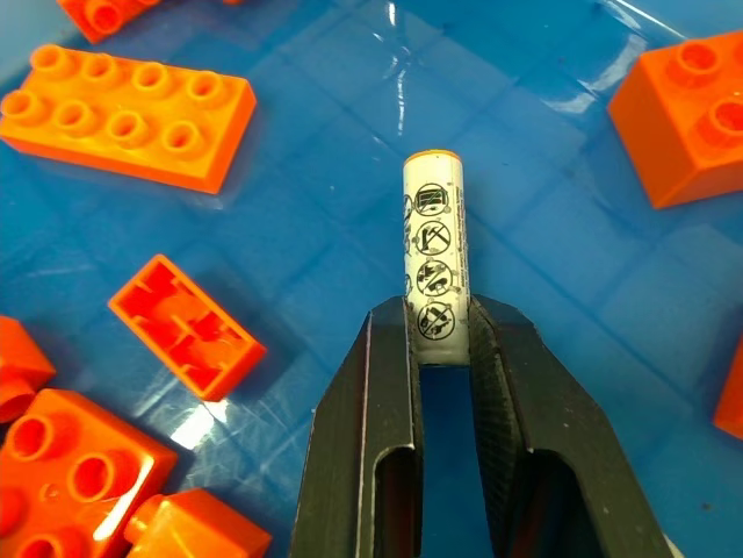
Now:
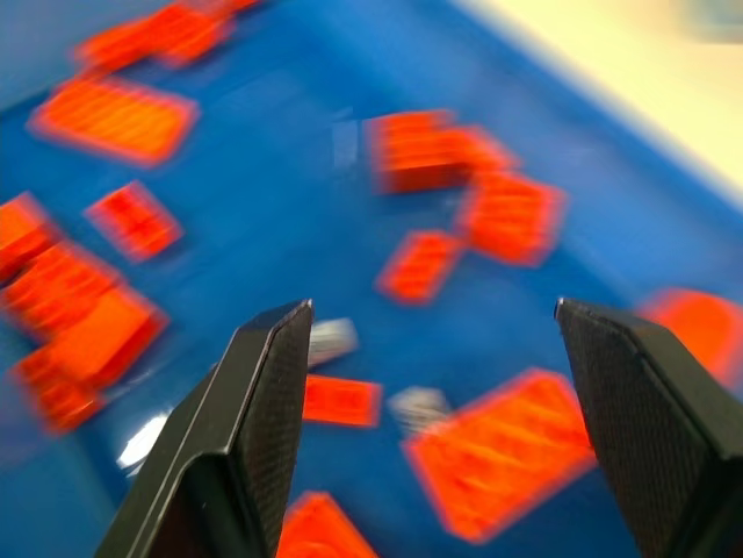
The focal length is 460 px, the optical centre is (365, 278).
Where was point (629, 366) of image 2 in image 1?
on the gripper
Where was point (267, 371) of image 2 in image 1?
on the gripper
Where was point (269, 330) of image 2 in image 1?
on the gripper
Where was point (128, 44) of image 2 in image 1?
out of view
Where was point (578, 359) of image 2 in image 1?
on the gripper
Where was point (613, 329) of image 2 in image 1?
on the gripper
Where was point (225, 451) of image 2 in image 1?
on the gripper
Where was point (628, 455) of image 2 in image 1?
on the gripper
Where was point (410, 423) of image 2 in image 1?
out of view
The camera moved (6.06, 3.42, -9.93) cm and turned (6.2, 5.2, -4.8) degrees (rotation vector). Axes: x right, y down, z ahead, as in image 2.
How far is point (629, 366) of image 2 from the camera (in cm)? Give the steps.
Match in image 1: it moves with the camera, so can't triangulate
Depth by eye: about 7.3 cm
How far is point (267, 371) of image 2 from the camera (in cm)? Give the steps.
Match in image 1: it moves with the camera, so can't triangulate
Depth by eye: about 7.1 cm
